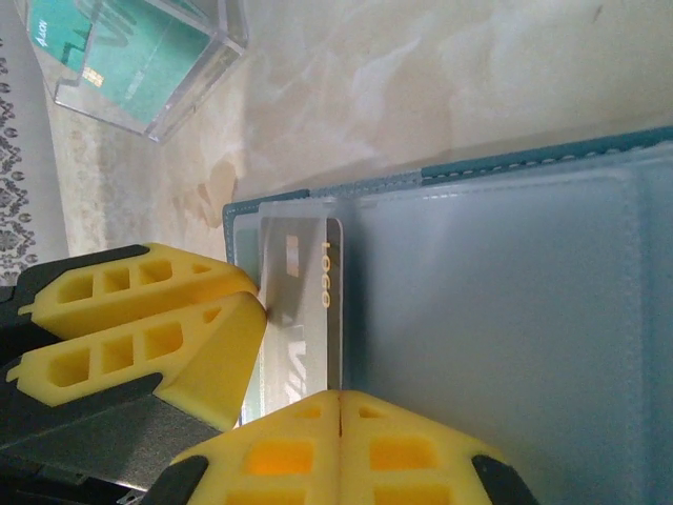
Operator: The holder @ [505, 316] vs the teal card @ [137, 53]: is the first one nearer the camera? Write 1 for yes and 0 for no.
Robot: 1
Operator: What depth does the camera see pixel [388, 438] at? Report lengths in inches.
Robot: 2.8 in
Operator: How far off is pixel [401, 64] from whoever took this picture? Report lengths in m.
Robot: 0.092 m
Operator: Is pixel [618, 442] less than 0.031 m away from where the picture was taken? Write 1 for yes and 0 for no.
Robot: 0
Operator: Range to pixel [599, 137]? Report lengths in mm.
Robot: 64 mm
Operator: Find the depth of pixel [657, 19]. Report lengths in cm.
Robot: 5.7 cm
